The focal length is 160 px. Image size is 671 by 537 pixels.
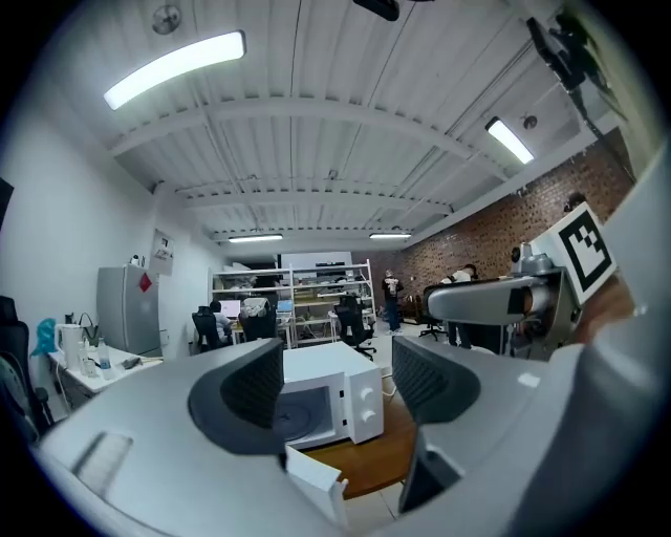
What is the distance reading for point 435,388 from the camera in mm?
50

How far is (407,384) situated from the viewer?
69 millimetres

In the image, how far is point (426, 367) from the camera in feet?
0.188

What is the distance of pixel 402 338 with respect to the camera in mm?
82

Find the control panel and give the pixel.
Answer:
[363,404]

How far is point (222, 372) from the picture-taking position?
43 millimetres

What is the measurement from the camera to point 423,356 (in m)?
0.061
